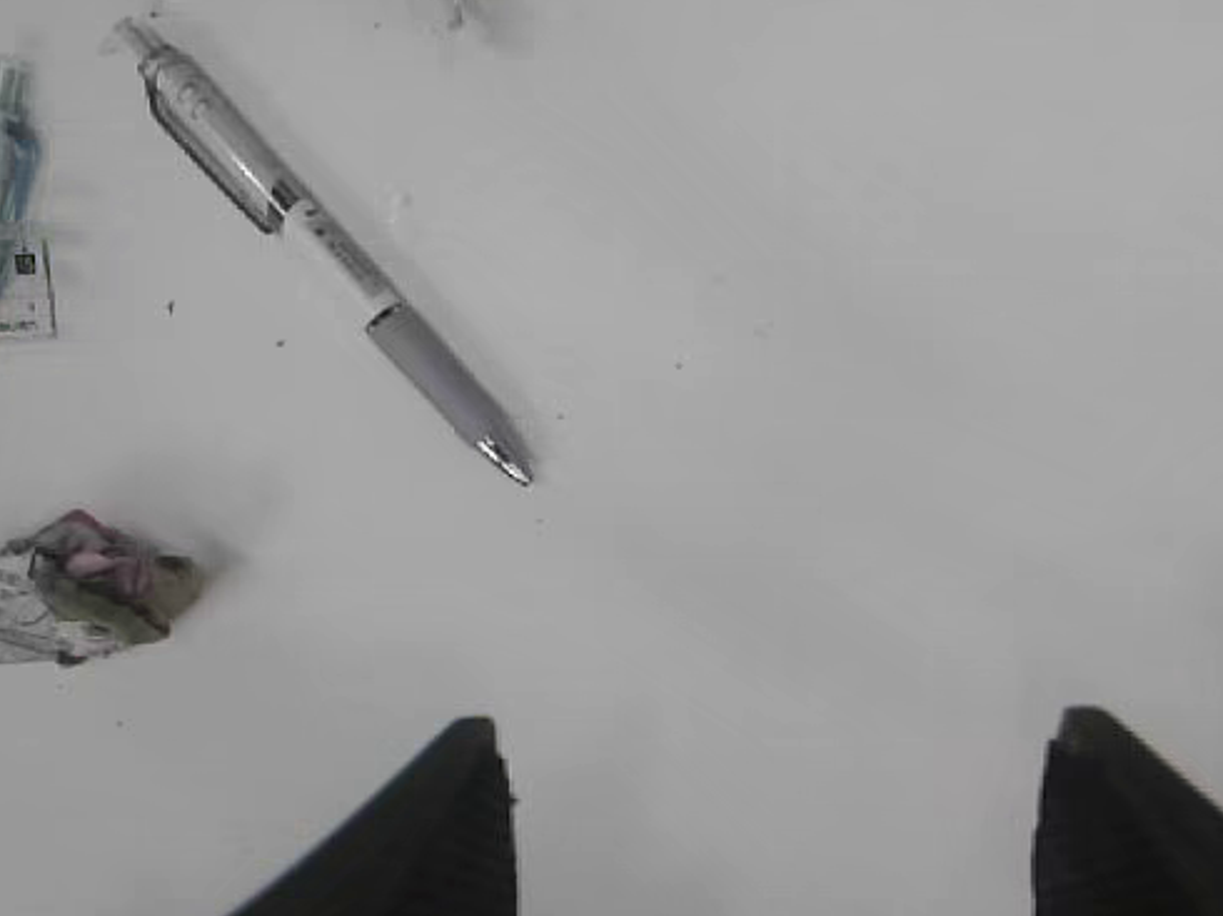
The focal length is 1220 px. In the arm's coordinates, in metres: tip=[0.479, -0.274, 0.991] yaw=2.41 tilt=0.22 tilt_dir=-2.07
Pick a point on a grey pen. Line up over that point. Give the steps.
Grey pen: pixel (193, 108)
Going straight down, the gripper lands at: (791, 427)
Gap right in the image ≈ -0.147 m
Gap up in the image ≈ 0.079 m
Image right, in the arm's axes = (cos(yaw), sin(yaw)) = (cos(2.41), sin(2.41)) = (-0.744, 0.668)
Image up, in the arm's axes = (-sin(yaw), cos(yaw)) = (-0.668, -0.744)
Move = gap right × image right + gap up × image up = -0.147 × (-0.744, 0.668) + 0.079 × (-0.668, -0.744) = (0.057, -0.157) m
New position = tip + move = (0.479, -0.274) + (0.057, -0.157) = (0.536, -0.431) m
Distance to move = √(0.057² + (-0.157)²) = 0.167 m
Lined up to begin with (within 0.02 m)? 0.167 ≥ 0.02, so no
